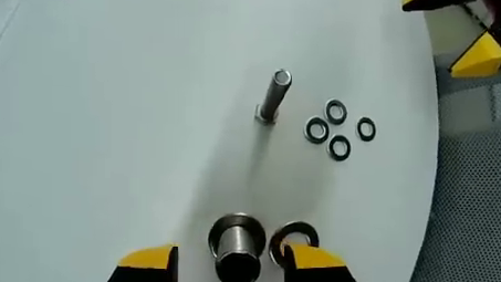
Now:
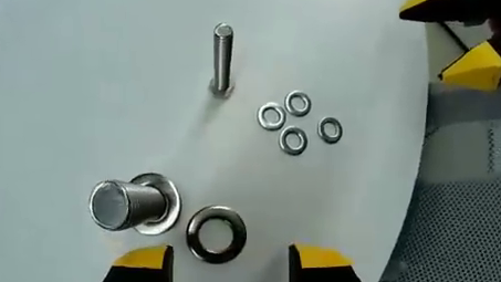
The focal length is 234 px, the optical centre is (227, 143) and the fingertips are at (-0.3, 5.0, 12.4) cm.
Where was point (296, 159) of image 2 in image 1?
[345, 164]
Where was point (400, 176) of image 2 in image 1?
[425, 154]
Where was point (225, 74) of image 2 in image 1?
[275, 106]
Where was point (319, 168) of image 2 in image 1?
[364, 167]
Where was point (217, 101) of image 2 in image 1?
[266, 128]
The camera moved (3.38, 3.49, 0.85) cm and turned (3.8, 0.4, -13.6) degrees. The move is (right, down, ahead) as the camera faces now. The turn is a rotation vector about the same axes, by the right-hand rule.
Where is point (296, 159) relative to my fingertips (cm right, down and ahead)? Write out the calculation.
In image 1: (345, 164)
Lens distortion: too large to triangulate
Depth ≈ 14.8 cm
Right of the camera ≈ 4.6 cm
Down from the camera ≈ 1.1 cm
From the fingertips = (right, down, depth) - fingertips = (4.6, 1.1, 14.8) - (-0.3, 5.0, 12.4) = (4.9, -3.9, 2.4) cm
Would closing now pinch that exact spot? no
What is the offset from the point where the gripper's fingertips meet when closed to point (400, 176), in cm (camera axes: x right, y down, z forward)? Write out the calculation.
In image 1: (425, 154)
Lens distortion: too large to triangulate
Depth ≈ 14.8 cm
Right of the camera ≈ 13.9 cm
Down from the camera ≈ 2.6 cm
From the fingertips = (right, down, depth) - fingertips = (13.9, 2.6, 14.8) - (-0.3, 5.0, 12.4) = (14.2, -2.4, 2.4) cm
Would closing now pinch that exact spot? no
